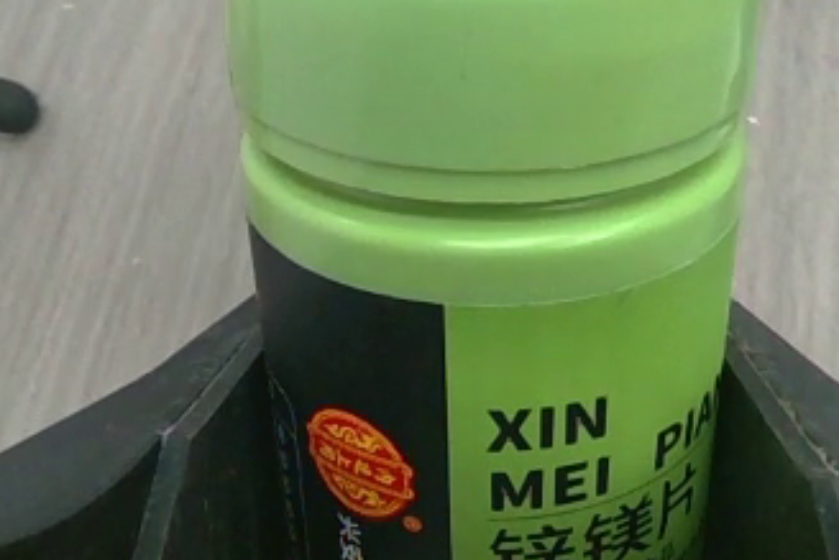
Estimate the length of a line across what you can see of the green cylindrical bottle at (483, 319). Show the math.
True size ≈ 4.4 cm
Edge pixels: (262, 319), (725, 319)
Size in the image = 725 - 262 = 463 px
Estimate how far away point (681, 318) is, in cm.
10.0
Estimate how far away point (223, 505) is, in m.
0.10
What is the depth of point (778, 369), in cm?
11.1
